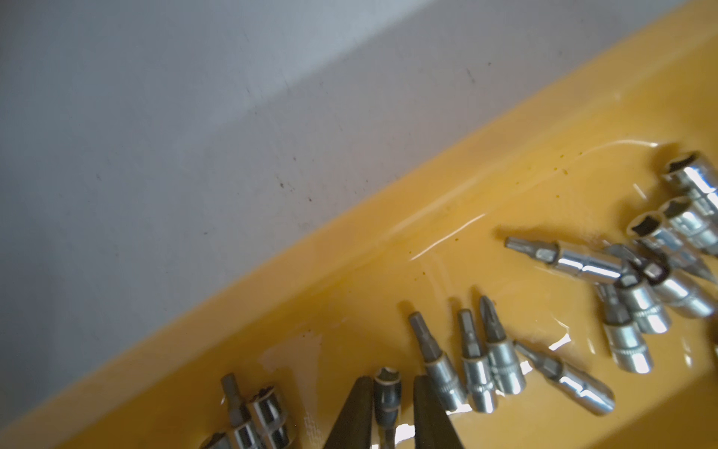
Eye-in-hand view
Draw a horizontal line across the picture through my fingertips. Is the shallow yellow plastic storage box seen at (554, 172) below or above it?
Above.
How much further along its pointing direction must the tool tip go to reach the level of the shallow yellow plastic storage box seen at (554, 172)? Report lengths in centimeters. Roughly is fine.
4 centimeters.
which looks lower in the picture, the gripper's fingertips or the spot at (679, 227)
The gripper's fingertips.
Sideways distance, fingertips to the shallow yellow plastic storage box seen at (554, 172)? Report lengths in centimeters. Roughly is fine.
7 centimeters to the right.
